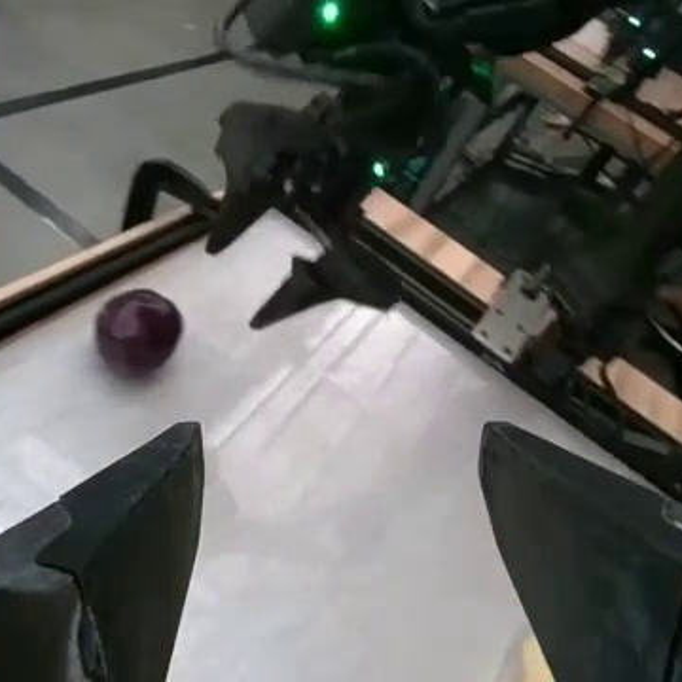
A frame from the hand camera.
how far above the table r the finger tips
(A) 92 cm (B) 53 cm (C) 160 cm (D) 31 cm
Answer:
D
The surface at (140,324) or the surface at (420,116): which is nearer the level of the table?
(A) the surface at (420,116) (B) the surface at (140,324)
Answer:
B
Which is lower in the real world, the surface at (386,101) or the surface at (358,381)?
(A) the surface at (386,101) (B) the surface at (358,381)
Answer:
B
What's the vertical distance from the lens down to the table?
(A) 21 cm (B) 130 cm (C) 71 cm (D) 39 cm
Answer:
D
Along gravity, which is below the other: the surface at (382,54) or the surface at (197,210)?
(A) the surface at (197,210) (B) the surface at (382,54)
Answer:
A
